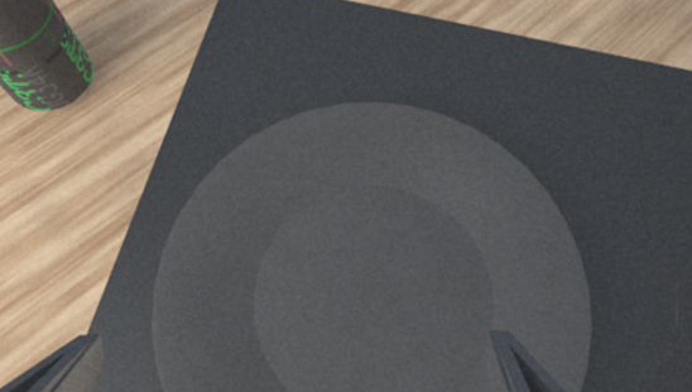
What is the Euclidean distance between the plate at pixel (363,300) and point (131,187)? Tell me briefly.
The distance is about 158 mm.
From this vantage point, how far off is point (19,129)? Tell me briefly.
Looks like 388 mm.
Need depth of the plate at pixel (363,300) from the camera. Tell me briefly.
Roughly 345 mm.
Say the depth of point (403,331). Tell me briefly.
338 mm, roughly.
